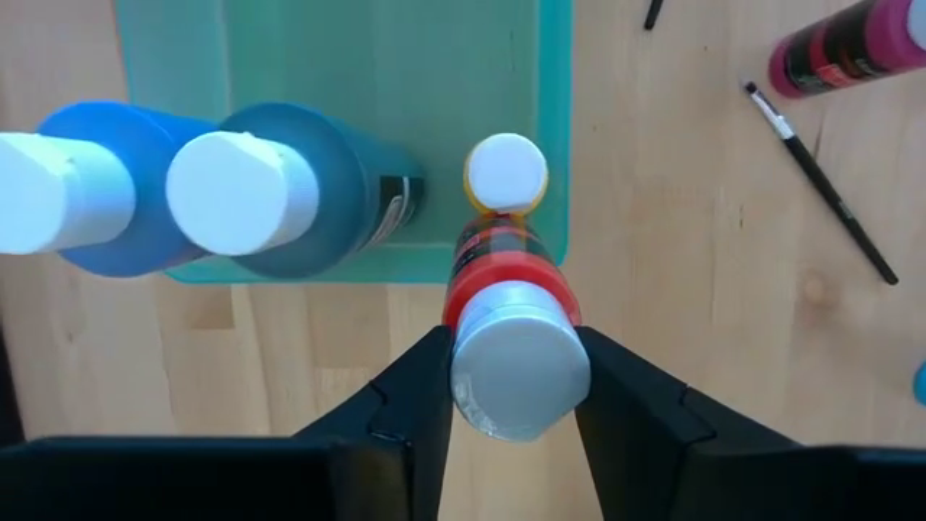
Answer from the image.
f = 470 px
> Which is closer: the red paint bottle at pixel [510, 282], the yellow bottle at pixel [505, 171]?
red paint bottle
> open gripper how much for the yellow bottle at pixel [505, 171], in centimeters? Round it.
3
> Can you tell how far the white cap is from the camera, in centimeters? Round it.
9
